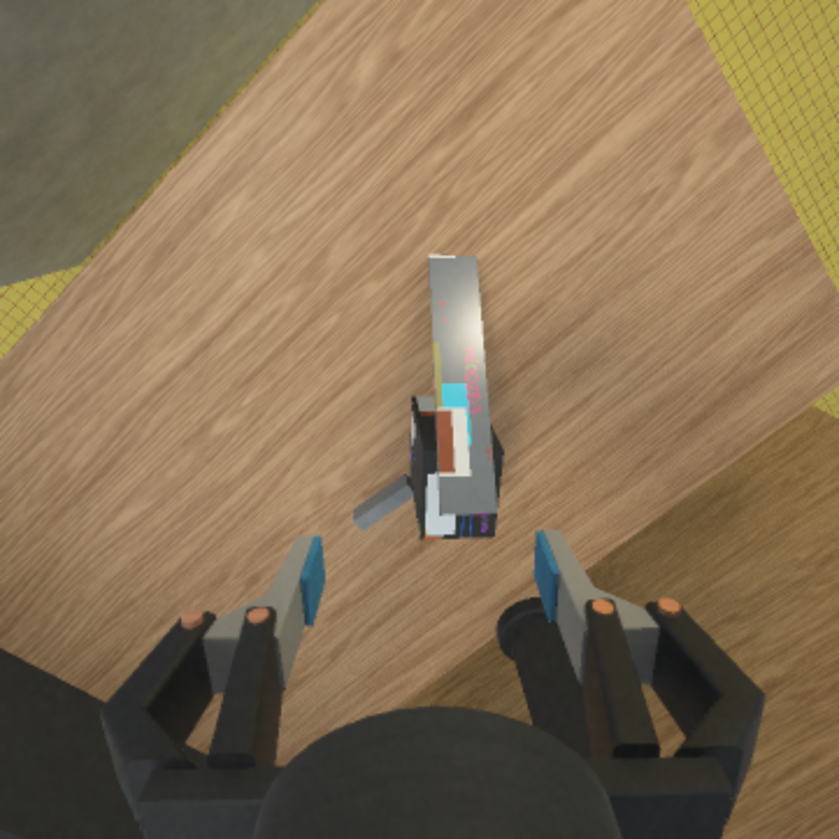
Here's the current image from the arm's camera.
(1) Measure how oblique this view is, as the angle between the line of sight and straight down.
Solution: About 26 deg.
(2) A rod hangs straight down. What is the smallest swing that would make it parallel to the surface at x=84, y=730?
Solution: About 0 deg.
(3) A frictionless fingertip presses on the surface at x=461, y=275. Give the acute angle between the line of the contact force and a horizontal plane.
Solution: About 49 deg.
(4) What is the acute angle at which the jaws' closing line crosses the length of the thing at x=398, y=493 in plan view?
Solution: About 35 deg.
